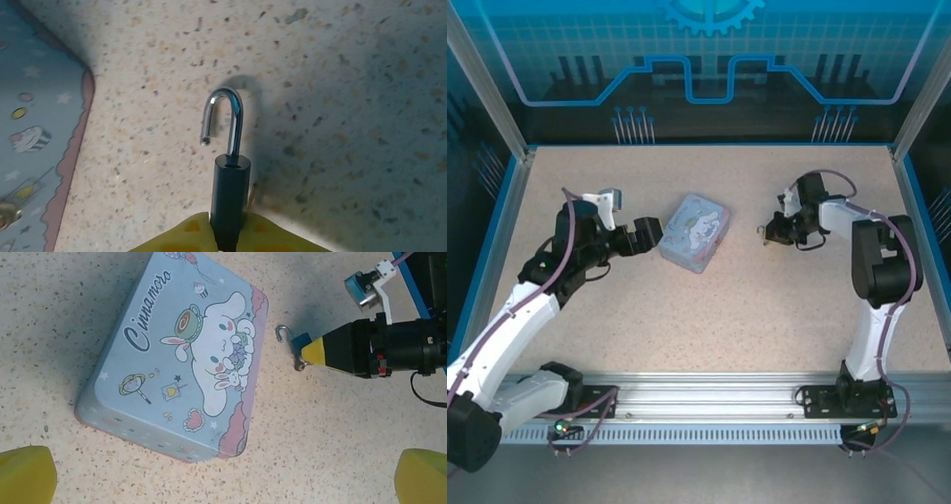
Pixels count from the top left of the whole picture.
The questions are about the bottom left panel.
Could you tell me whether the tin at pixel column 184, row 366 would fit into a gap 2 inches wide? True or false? false
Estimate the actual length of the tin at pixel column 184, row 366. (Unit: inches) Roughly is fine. 7 inches
